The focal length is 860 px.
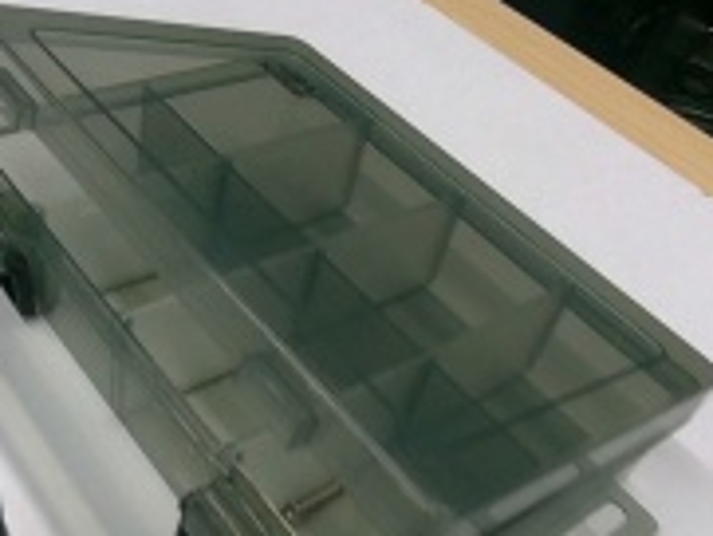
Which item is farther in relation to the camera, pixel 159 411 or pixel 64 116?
pixel 64 116

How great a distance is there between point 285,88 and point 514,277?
119 millimetres

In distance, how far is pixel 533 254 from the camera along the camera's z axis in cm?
27.5

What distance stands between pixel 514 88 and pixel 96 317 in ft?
0.974

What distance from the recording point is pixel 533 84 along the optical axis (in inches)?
18.19

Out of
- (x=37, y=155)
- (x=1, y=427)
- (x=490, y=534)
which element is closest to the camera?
(x=490, y=534)

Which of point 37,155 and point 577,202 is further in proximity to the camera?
point 577,202

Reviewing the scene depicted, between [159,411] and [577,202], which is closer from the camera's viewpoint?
[159,411]

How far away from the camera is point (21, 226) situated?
0.238m

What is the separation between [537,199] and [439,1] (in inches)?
9.33

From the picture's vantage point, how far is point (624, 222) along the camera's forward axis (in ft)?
1.249

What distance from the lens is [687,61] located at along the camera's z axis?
2106mm

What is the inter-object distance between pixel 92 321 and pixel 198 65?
4.81 inches

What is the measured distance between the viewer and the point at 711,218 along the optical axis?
39.9 centimetres

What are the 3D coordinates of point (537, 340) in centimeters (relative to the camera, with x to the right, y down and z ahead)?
(5.6, 2.3, 27.0)

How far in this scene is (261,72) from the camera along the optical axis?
0.327 metres

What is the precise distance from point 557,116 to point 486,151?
0.062 m

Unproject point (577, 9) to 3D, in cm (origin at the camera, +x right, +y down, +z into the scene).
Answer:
(39.7, -46.5, 162.0)

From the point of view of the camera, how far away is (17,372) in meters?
0.243

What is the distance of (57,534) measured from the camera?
207 mm

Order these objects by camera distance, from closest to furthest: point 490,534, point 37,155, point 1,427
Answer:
point 490,534, point 1,427, point 37,155

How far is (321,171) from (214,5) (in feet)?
0.582

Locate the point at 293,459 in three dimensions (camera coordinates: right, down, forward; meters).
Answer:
(-0.016, 0.048, 0.212)
